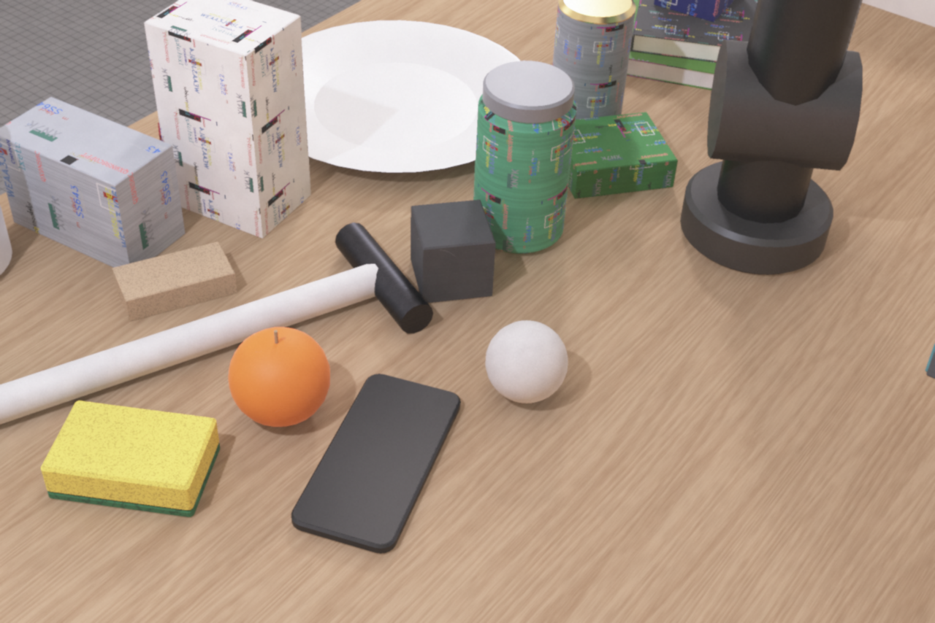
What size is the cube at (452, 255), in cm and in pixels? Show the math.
Physical size: about 7.4 cm
Endpoints: (448, 202), (457, 299)
Size in pixels = sqrt((457 - 448)^2 + (299 - 202)^2) = 97 px
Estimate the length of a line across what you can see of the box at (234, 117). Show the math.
Physical size: about 11.3 cm
Endpoints: (159, 122), (305, 114)
Size in pixels = sqrt((305 - 159)^2 + (122 - 114)^2) = 146 px
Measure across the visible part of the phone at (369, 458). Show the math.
Physical size: about 7.1 cm
Endpoints: (331, 440), (425, 484)
Size in pixels = sqrt((425 - 331)^2 + (484 - 440)^2) = 104 px
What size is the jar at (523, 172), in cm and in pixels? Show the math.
Physical size: about 14.9 cm
Endpoints: (519, 253), (529, 60)
Size in pixels = sqrt((529 - 519)^2 + (253 - 60)^2) = 193 px
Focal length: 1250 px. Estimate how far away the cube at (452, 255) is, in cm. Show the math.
Distance from the camera = focal length * physical size / size in pixels = 1250 * 7.4 / 97 = 95.4 cm
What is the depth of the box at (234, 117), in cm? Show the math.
Distance from the camera = focal length * physical size / size in pixels = 1250 * 11.3 / 146 = 96.7 cm
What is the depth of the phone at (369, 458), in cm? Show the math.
Distance from the camera = focal length * physical size / size in pixels = 1250 * 7.1 / 104 = 85.3 cm
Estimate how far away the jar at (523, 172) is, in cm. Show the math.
Distance from the camera = focal length * physical size / size in pixels = 1250 * 14.9 / 193 = 96.5 cm
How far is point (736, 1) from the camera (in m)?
1.250
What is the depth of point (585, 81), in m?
1.076
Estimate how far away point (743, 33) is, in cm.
120.1
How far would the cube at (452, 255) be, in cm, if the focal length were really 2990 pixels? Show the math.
Distance from the camera = focal length * physical size / size in pixels = 2990 * 7.4 / 97 = 228.1 cm
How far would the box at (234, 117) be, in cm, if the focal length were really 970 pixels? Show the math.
Distance from the camera = focal length * physical size / size in pixels = 970 * 11.3 / 146 = 75.1 cm
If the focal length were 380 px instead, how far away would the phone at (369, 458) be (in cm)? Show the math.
Distance from the camera = focal length * physical size / size in pixels = 380 * 7.1 / 104 = 25.9 cm
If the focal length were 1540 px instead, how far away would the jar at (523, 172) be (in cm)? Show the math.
Distance from the camera = focal length * physical size / size in pixels = 1540 * 14.9 / 193 = 118.9 cm
